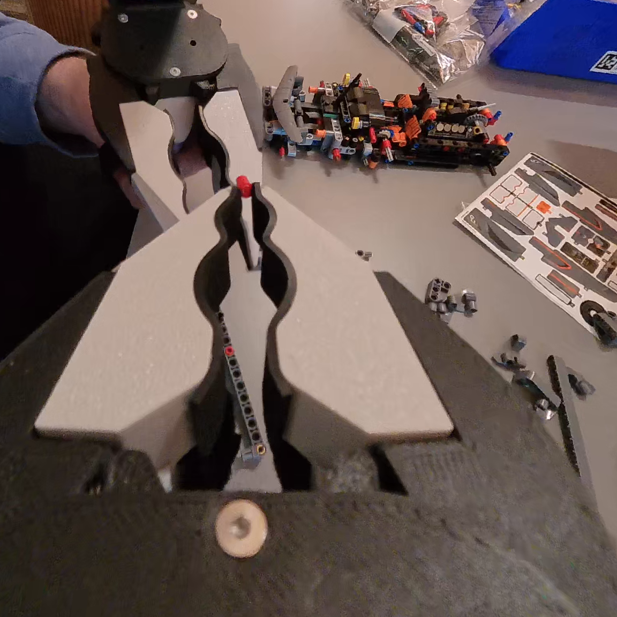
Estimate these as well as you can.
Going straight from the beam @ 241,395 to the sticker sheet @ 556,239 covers 33 centimetres.
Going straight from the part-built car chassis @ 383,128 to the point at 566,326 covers 23 centimetres.
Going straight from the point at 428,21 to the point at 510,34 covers 10 centimetres.
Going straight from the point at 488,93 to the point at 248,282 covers 41 centimetres.
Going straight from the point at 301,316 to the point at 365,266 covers 2 centimetres.
